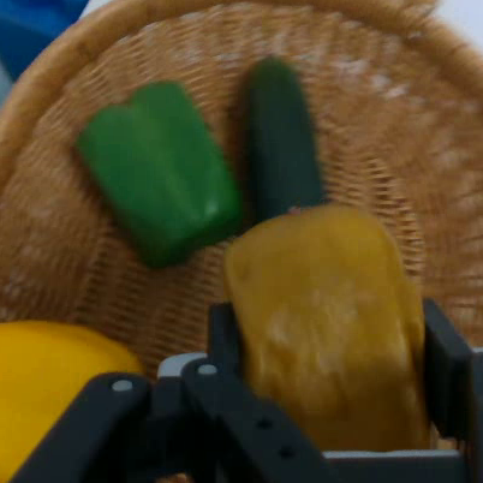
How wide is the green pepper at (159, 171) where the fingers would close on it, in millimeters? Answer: Approximately 60 mm.
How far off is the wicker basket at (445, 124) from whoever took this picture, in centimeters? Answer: 36 cm.
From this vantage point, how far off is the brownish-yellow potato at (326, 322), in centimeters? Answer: Roughly 17 cm.
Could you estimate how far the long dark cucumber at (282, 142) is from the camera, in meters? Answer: Around 0.36 m.
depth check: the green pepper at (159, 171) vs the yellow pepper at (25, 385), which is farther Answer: The green pepper lies farther out.
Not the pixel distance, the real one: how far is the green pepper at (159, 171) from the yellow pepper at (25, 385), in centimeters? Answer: Estimated: 12 cm.
